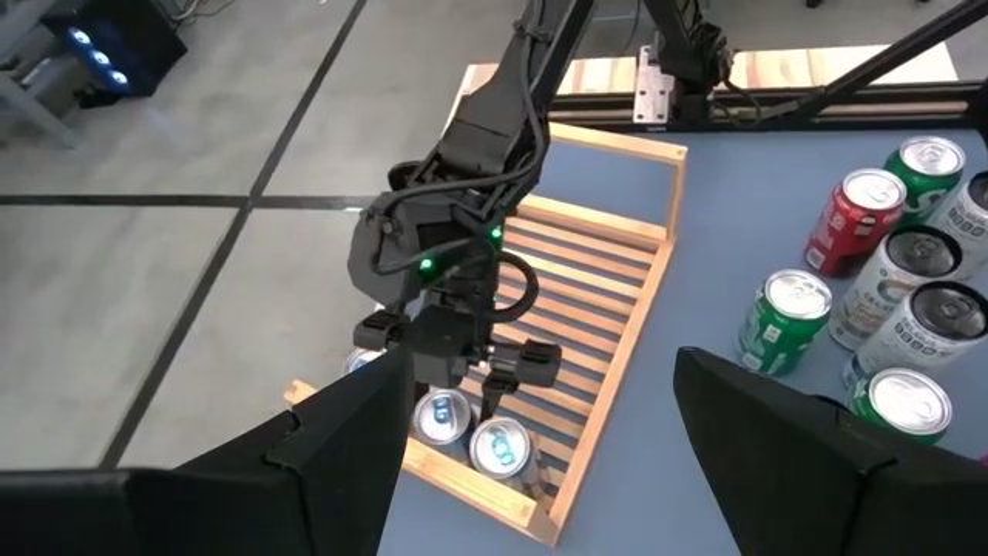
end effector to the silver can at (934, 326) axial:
25.9 cm
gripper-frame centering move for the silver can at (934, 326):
33.3 cm to the right, then 11.0 cm down
